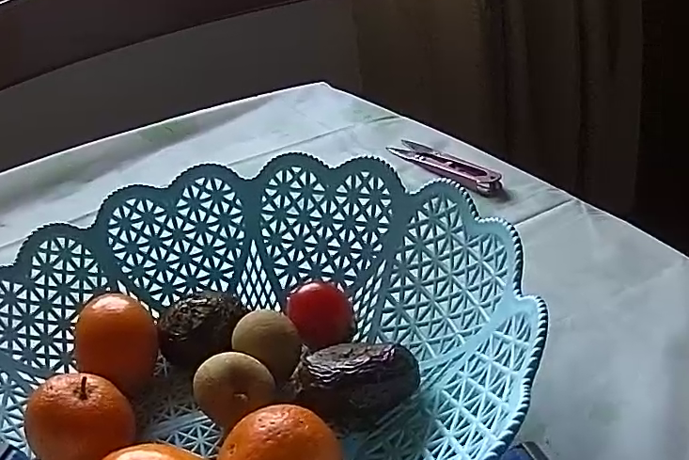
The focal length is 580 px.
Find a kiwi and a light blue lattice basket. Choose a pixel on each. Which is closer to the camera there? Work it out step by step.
Kiwi: at (232, 383), depth ≈ 19.2 cm
Light blue lattice basket: at (431, 277), depth ≈ 21.4 cm
Depths: 19.2 < 21.4
Closer: kiwi
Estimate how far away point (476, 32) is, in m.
0.693
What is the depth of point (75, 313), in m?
0.250
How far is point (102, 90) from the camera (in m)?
0.737
